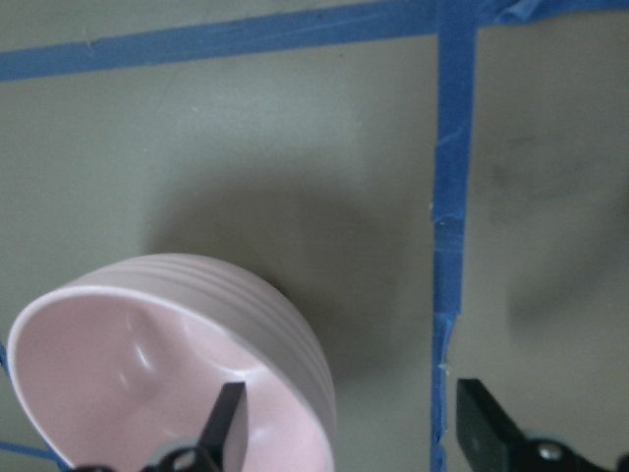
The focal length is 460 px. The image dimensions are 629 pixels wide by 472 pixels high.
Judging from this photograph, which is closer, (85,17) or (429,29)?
(429,29)

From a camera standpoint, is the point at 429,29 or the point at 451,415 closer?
the point at 429,29

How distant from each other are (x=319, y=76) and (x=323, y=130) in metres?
0.017

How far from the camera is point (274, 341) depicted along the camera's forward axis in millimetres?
132

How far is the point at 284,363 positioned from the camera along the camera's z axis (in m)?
0.128

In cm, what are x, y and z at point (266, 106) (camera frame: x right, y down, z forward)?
(-1.6, -4.2, 14.7)

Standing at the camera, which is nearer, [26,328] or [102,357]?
[26,328]

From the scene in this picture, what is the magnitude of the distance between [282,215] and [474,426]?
0.092 m

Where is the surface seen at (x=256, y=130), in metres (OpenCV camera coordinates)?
(-0.020, -0.036, 0.152)

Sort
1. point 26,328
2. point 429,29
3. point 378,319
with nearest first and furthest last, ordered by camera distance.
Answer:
point 429,29 < point 26,328 < point 378,319

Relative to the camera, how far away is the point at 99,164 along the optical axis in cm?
17.6

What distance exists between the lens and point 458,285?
0.161 meters

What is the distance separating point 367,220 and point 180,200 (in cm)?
7.2

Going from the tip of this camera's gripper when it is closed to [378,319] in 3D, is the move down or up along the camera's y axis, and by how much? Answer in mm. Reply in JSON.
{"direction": "up", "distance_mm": 26}

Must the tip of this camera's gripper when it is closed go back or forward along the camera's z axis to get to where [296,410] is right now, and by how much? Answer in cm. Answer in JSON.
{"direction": "forward", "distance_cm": 2.7}

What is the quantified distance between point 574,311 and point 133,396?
7.24 inches

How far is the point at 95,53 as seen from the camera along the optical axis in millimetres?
154

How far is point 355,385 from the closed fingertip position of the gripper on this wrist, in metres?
0.039

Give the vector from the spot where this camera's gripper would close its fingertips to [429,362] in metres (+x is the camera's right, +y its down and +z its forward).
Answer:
(0.033, -0.008, 0.021)

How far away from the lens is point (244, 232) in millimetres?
174

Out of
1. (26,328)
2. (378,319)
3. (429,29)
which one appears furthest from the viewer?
(378,319)

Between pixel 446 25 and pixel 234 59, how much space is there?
6.4 cm

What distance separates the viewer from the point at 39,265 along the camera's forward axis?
21.4cm

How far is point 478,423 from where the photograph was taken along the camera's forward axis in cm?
13.1

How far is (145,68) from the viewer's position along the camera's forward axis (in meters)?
0.152

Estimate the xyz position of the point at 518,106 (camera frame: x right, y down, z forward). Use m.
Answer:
(0.057, -0.037, 0.128)

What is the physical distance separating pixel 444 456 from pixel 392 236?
0.372ft
